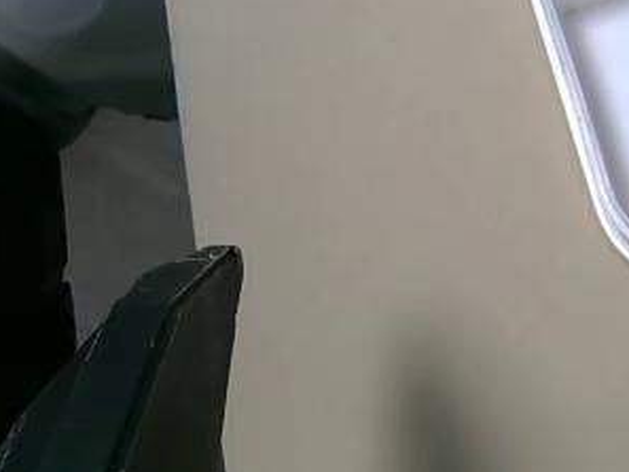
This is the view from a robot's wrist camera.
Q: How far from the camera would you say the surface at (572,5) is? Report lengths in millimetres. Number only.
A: 159
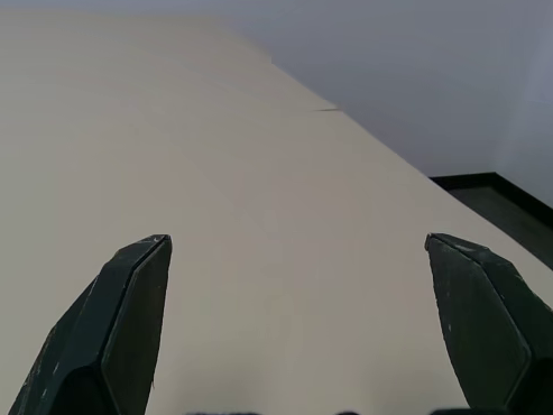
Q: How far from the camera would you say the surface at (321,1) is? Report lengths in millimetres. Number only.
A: 1119
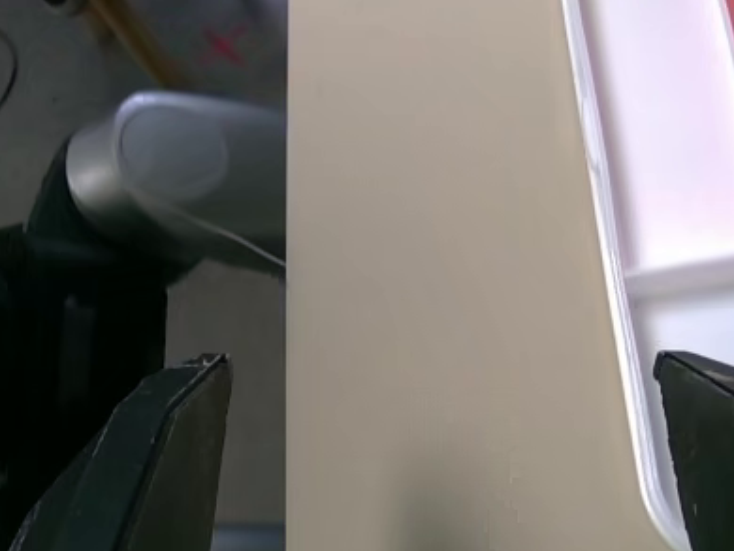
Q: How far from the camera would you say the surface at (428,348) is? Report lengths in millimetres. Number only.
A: 182
